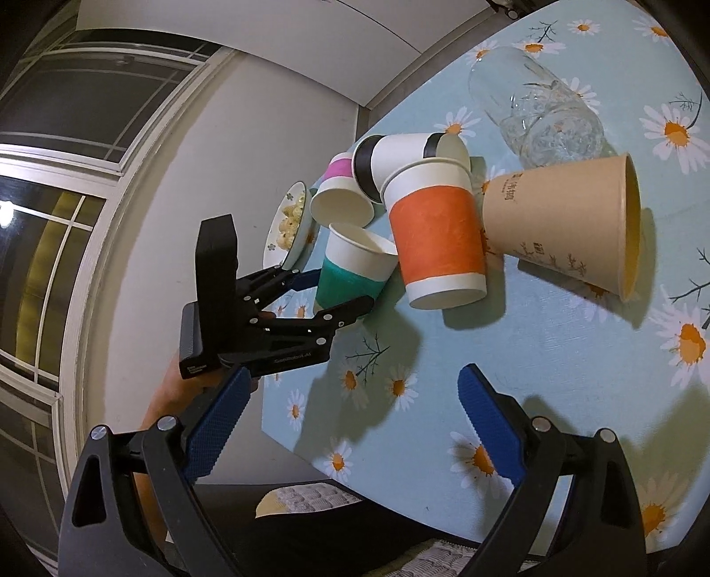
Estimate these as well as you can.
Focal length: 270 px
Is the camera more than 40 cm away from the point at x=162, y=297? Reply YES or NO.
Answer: YES.
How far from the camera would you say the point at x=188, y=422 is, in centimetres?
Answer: 7.0 cm.
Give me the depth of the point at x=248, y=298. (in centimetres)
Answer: 24.7 cm.
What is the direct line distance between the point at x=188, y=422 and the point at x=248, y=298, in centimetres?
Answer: 18.6 cm.
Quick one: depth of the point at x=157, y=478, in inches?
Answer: 1.7 in.
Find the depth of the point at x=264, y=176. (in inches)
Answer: 36.3 in.
